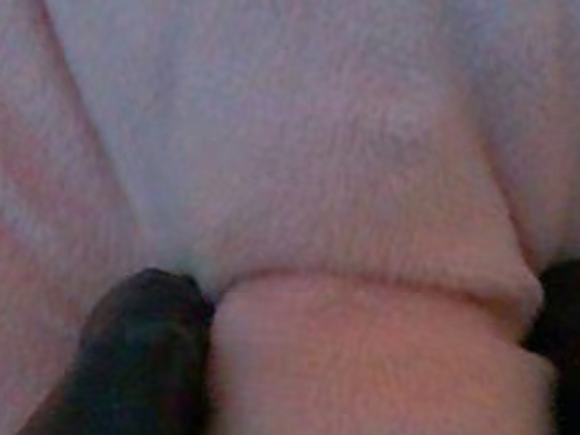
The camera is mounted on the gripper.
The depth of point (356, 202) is 74 mm.
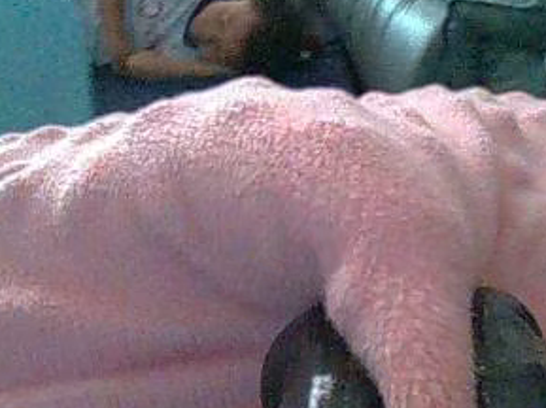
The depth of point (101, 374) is 106 mm.
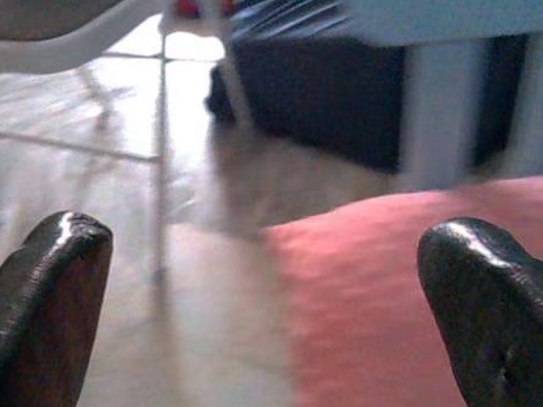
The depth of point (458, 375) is 90 mm.
